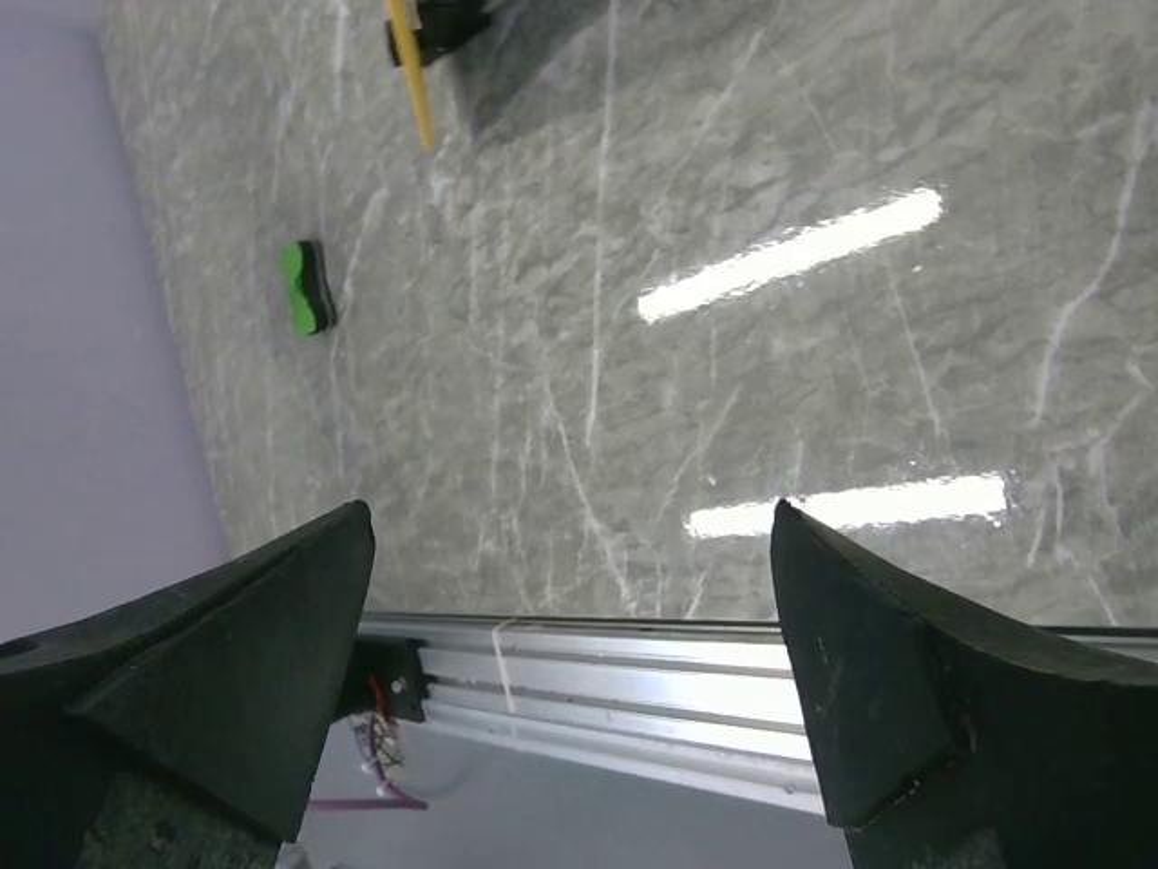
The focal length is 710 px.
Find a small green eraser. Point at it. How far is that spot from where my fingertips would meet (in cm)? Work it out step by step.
Where the fingertips would meet: pixel (568, 519), depth ≈ 14.9 cm
Small green eraser: pixel (303, 263), depth ≈ 56.1 cm
Ahead = object depth - fingertip depth = 56.1 - 14.9 = 41.2 cm
Right of the fingertips ≈ -22.5 cm
Down from the fingertips ≈ -15.1 cm
Total distance = sqrt(ahead^2 + right^2 + down^2) = sqrt(41.2^2 + (-22.5)^2 + (-15.1)^2) = 49.3 cm
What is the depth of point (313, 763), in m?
0.12
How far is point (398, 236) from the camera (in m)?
0.50
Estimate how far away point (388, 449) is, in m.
0.56
